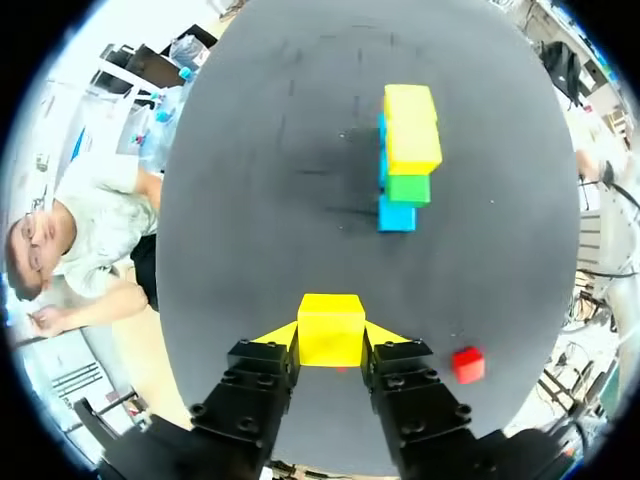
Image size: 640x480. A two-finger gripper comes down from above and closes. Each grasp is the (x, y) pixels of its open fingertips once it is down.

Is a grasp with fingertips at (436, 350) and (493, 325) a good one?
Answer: No

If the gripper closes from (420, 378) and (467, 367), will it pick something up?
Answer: No

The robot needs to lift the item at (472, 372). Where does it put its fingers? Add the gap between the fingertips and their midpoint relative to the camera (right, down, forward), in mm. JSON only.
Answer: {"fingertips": [[444, 369], [484, 355]], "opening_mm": 55, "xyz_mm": [160, 139, 180]}

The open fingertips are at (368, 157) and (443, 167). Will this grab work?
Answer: Yes

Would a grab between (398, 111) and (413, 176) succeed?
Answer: No

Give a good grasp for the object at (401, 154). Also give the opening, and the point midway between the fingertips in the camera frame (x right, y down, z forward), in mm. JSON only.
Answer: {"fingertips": [[370, 159], [442, 166]], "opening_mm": 55, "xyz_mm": [57, -60, 139]}

